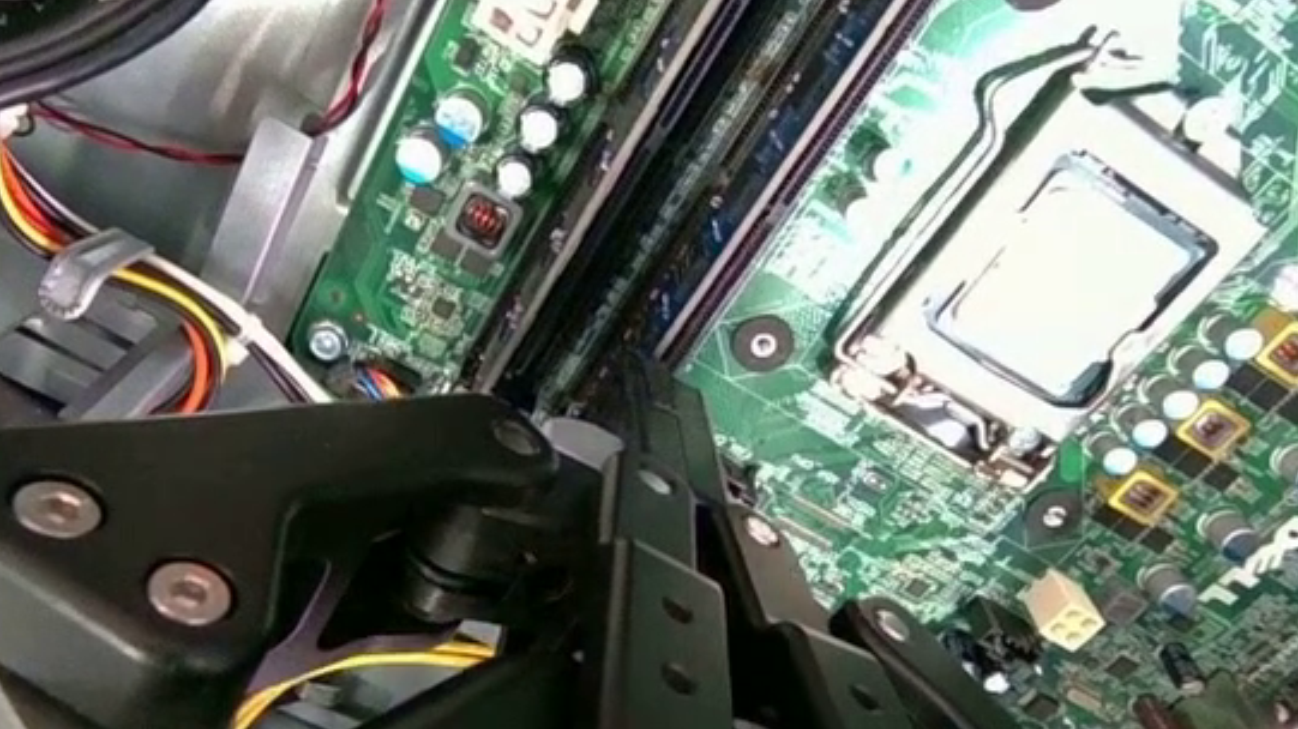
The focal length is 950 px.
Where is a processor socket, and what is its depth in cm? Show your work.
Position in the image: (1076, 231)
Edges: (927, 434), (1157, 109)
Size in the image = sqrt((1157 - 927)^2 + (434 - 109)^2) = 398 px
Real size ≈ 6.8 cm
Depth = focal length * real size / size in the image = 950 * 6.8 / 398 = 16.2 cm
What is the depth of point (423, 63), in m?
0.159
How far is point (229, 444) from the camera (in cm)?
9.1
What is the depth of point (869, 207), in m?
0.168
